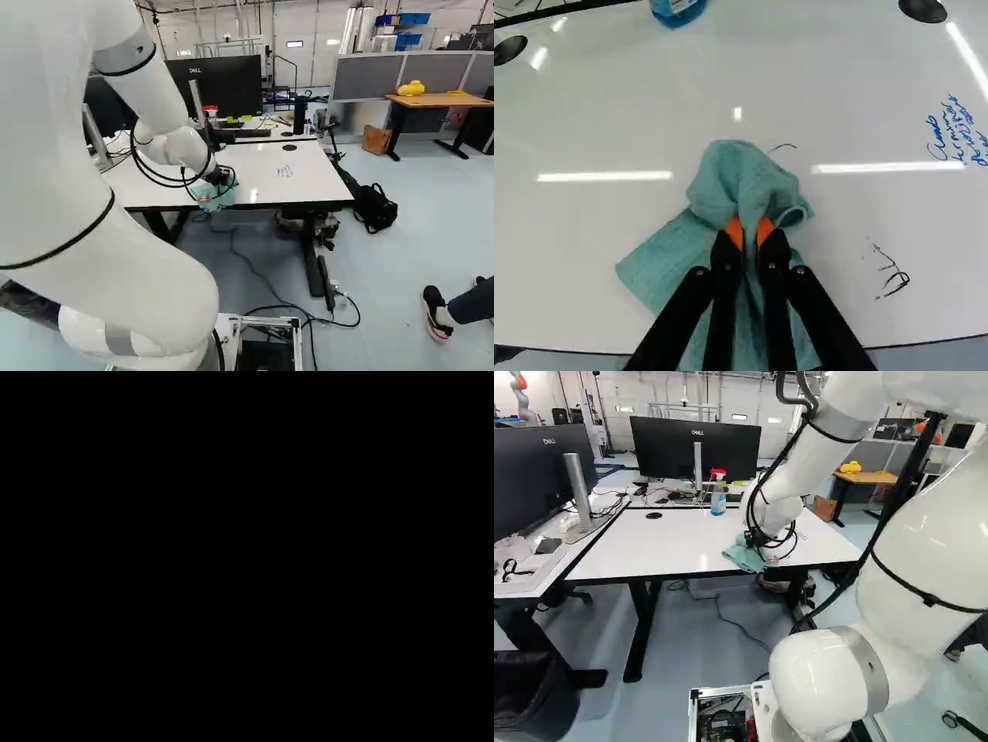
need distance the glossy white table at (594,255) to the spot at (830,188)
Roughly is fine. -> roughly 286 millimetres
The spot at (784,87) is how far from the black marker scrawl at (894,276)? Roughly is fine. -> They're about 277 millimetres apart.
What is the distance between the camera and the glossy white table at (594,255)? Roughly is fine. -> Somewhere near 209 millimetres.
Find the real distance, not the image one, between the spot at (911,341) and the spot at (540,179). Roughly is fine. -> Best guess: 475 millimetres.
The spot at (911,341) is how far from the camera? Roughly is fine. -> It's roughly 169 millimetres from the lens.
